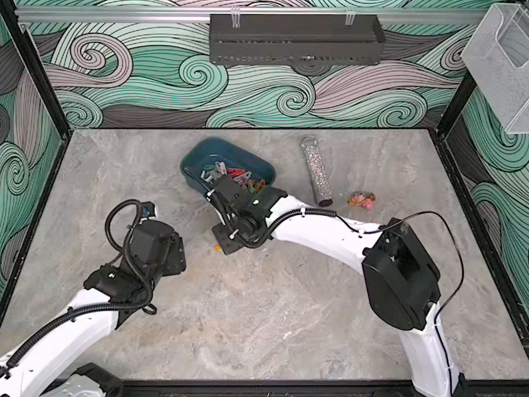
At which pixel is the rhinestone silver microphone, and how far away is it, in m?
(309, 143), 1.144 m
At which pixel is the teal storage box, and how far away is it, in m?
(199, 153), 1.104 m
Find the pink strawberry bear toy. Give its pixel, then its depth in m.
(367, 200), 1.023 m
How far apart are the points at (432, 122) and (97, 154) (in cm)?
104.3
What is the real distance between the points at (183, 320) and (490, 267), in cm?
74.2
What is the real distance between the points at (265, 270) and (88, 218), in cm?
47.4
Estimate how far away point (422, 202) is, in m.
1.063
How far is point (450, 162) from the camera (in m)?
1.222
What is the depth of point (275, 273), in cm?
93.9
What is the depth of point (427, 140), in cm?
120.9
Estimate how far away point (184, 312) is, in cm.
87.8
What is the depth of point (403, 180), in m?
1.117
